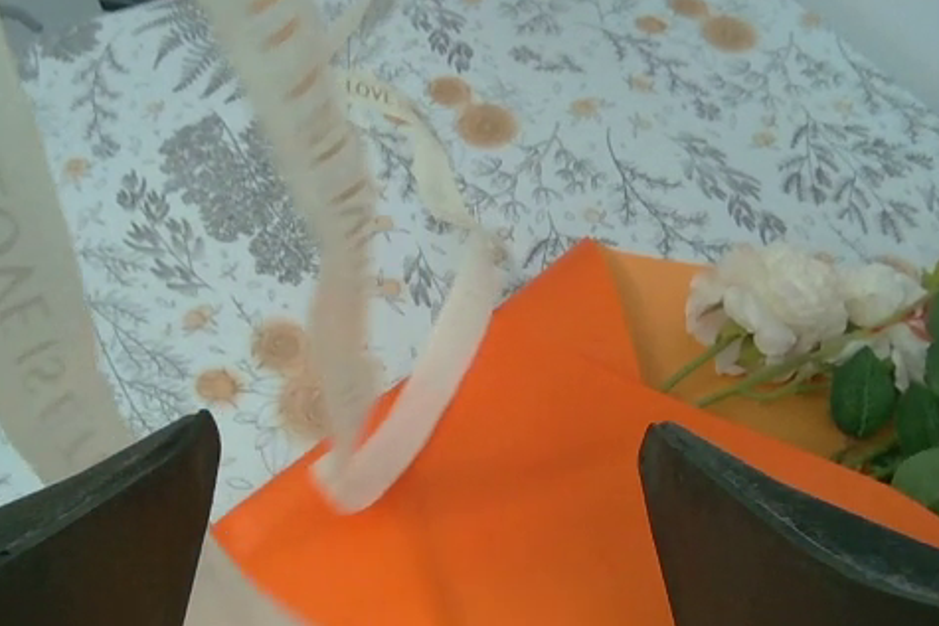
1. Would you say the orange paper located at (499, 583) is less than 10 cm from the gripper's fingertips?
Nope
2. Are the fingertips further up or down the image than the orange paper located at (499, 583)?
Up
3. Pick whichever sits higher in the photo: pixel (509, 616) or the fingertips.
The fingertips
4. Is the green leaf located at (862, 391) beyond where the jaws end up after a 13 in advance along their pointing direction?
Nope
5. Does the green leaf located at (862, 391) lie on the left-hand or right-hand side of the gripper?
Right
